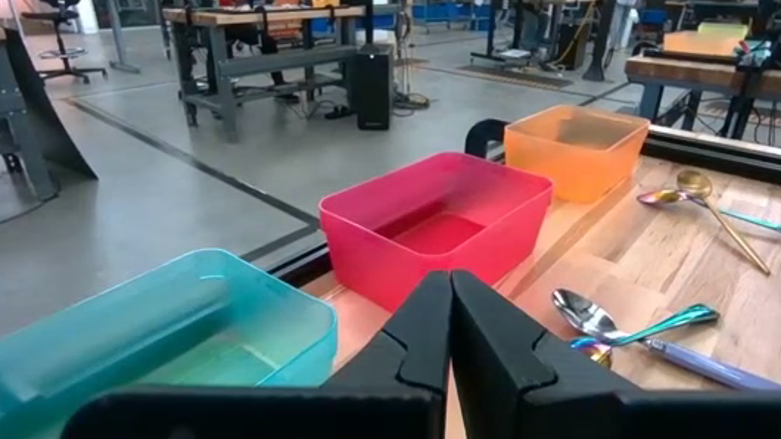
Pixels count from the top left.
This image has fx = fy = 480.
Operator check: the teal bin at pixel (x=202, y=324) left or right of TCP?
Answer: Left
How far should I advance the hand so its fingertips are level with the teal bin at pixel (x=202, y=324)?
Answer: 169 millimeters
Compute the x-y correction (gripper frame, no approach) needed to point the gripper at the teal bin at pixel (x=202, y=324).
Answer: 146 millimeters left; 121 millimeters down
